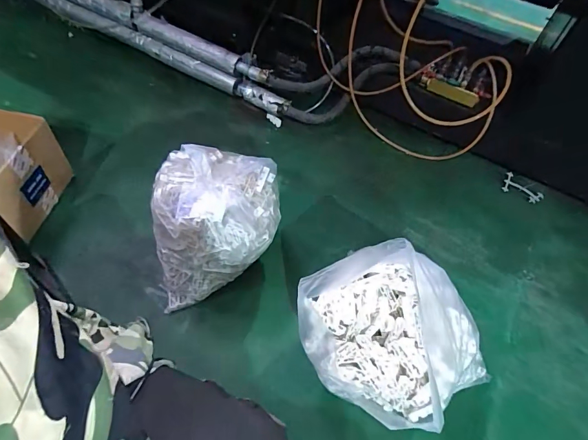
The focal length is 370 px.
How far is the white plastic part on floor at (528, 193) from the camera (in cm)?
128.6
